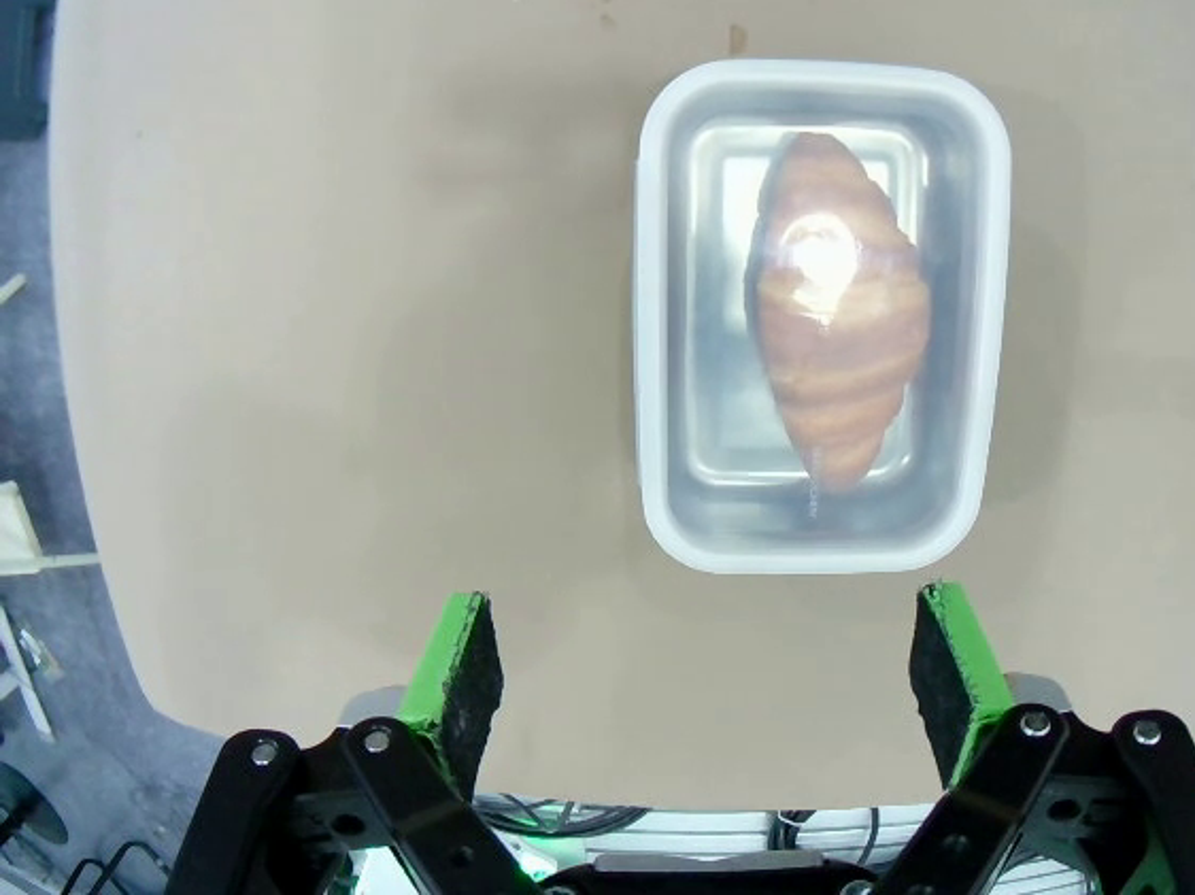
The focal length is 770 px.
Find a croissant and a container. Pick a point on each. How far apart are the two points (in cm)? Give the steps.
Croissant: at (838, 290), depth: about 28.0 cm
Container: at (734, 502), depth: about 35.1 cm
Gap across the image: about 9.4 cm
Depth gap = 35.1 - 28.0 = 7.1 cm
Distance = sqrt(gap across the image^2 + depth gap^2) = sqrt(9.4^2 + 7.1^2) = 11.8 cm
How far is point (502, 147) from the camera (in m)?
0.310
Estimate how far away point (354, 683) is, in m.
0.390
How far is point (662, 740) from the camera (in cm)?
39.3
